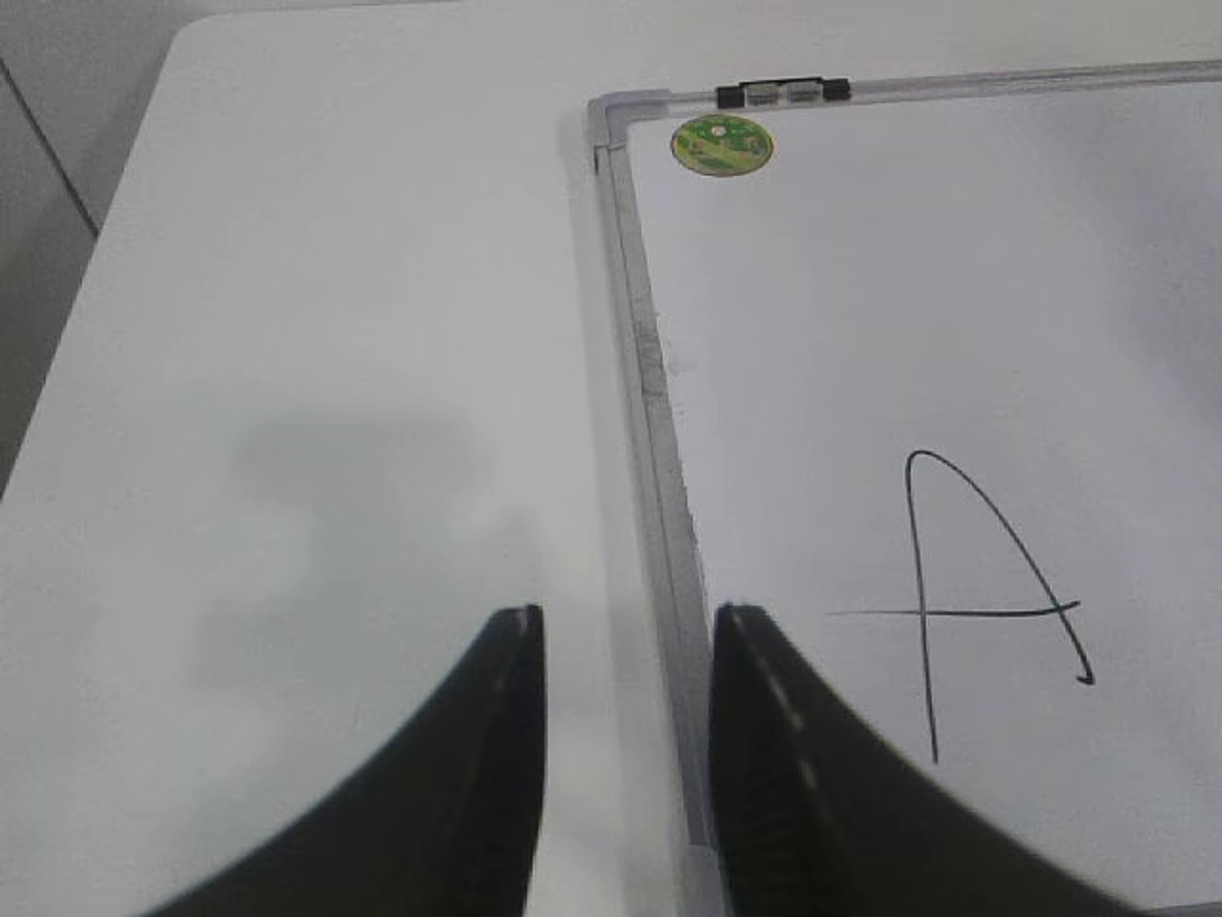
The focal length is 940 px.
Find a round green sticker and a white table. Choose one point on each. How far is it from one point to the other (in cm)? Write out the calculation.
Round green sticker: pixel (722, 142), depth ≈ 52.2 cm
White table: pixel (327, 381), depth ≈ 41.7 cm
Difference in the image plane ≈ 23.2 cm
Depth difference = 52.2 − 41.7 = 10.5 cm
Straight-line distance = √(difference in the image plane² + depth difference²) = √(23.2² + 10.5²) = 25.5 cm
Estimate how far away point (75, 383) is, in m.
0.418
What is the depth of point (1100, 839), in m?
0.291
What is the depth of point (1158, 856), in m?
0.287
